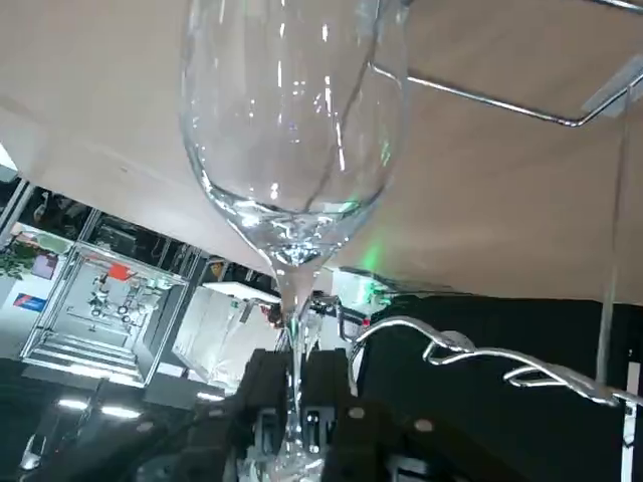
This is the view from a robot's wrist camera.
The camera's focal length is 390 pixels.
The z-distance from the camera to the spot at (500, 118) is 38.4 cm.
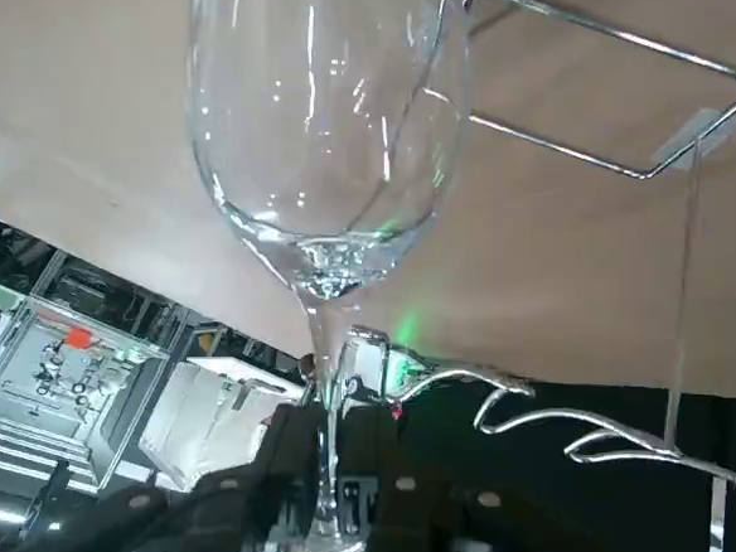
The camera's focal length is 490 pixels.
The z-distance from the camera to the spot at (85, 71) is 55.1 cm.
